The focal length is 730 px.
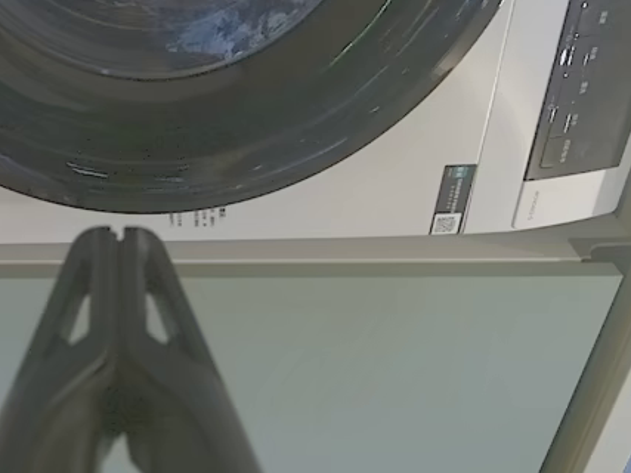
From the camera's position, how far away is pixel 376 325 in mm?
664

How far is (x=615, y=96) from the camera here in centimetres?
55.4

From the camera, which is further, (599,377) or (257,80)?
(599,377)

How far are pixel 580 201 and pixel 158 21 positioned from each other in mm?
348

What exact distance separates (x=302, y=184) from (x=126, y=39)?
0.557 feet

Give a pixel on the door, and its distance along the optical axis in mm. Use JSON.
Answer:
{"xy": [142, 139], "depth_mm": 484}

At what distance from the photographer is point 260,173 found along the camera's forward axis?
0.508 meters

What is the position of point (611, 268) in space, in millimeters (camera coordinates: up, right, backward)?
(-24, 237, -671)

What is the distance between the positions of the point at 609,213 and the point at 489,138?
0.528 ft

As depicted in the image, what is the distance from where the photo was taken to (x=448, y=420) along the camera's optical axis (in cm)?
75.9

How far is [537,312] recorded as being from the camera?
683 millimetres

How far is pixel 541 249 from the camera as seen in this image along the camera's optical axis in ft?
2.178

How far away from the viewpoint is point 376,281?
63.2cm

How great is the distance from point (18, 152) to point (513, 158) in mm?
356

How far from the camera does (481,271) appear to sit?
0.647m

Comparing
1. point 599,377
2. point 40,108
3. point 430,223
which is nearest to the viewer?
point 40,108

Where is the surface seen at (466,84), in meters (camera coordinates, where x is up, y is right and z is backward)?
(0.104, 0.100, -0.526)

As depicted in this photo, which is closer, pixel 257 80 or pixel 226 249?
pixel 257 80
